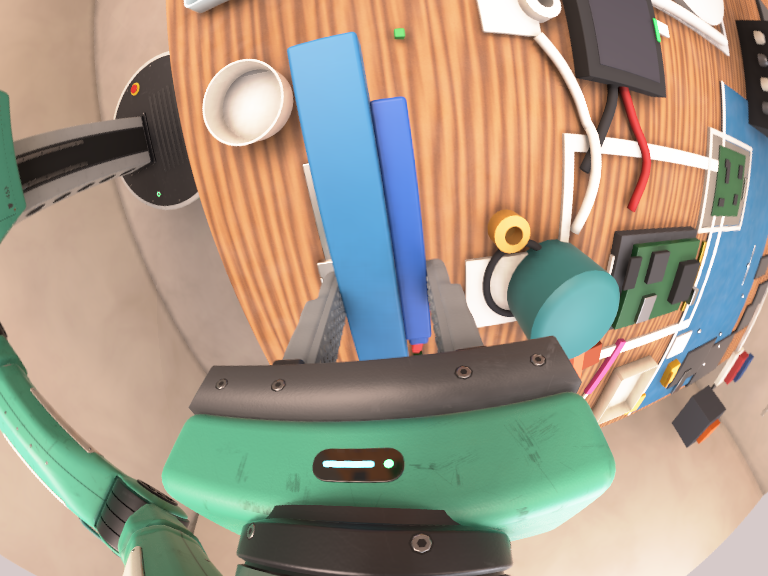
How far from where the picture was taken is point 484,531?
1.45 inches

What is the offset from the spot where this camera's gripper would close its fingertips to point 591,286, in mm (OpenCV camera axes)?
(249, 3, 122)

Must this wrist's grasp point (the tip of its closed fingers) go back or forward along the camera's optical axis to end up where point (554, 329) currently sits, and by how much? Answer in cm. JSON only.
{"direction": "forward", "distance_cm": 15.3}

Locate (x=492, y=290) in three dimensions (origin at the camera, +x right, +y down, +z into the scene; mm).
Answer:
(160, 4, 406)

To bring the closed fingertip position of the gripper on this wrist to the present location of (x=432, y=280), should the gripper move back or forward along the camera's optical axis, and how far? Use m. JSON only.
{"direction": "back", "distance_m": 0.028}

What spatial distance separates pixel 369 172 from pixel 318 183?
23 mm

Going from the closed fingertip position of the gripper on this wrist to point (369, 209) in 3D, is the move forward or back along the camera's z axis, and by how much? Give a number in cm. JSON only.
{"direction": "back", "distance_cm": 4.1}

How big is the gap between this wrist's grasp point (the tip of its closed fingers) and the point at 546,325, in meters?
0.254

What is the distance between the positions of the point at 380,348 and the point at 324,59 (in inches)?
5.90

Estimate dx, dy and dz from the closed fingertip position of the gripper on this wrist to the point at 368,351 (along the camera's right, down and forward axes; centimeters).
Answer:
(-1.0, 4.2, 0.2)

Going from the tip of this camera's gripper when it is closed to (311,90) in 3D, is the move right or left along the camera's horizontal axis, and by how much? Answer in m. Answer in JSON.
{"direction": "left", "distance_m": 0.031}

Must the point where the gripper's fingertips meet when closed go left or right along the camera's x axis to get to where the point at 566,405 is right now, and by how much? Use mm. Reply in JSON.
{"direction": "right", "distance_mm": 40}

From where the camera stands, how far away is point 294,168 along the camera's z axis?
324 millimetres

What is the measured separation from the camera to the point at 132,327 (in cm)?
106.3

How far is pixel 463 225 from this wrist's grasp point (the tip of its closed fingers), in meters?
0.238

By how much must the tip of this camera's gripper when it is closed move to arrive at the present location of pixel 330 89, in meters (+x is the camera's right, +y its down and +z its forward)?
(-0.023, -0.076, -0.068)

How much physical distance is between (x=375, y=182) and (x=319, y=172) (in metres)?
0.025

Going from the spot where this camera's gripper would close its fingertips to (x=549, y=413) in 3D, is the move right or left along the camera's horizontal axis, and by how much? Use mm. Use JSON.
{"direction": "right", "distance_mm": 36}

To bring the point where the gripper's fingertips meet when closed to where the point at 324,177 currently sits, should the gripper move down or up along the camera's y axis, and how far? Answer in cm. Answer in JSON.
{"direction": "up", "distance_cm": 4.3}

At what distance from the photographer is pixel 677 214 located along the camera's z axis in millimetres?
336
